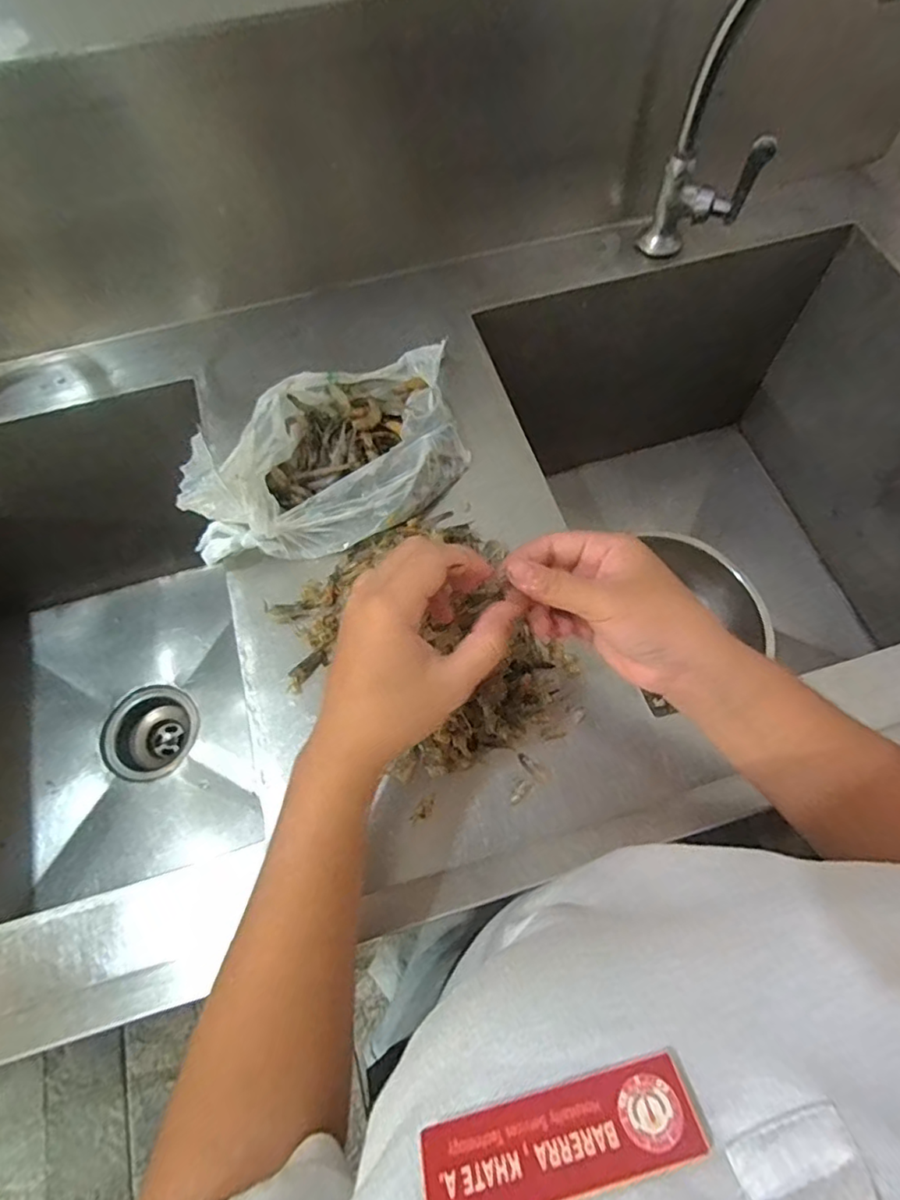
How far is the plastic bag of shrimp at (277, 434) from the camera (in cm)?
45.3
